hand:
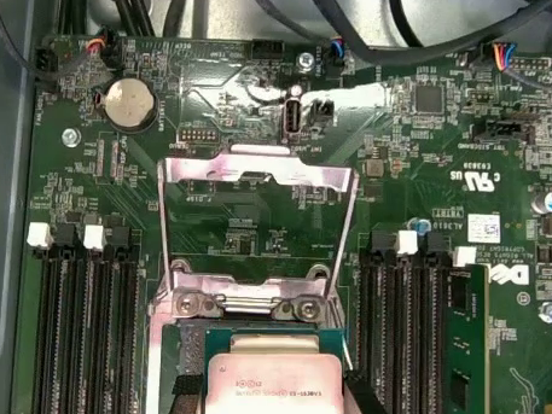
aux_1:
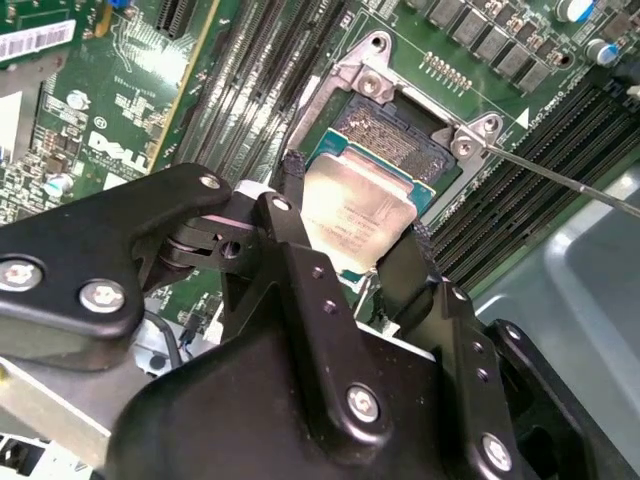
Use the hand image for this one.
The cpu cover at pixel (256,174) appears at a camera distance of 19.4 centimetres.
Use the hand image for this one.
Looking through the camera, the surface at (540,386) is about 19.6 centimetres away.
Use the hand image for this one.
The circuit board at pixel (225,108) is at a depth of 19.5 centimetres.
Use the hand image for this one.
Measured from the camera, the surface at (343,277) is 19.2 centimetres away.
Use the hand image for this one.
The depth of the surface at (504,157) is 20.2 centimetres.
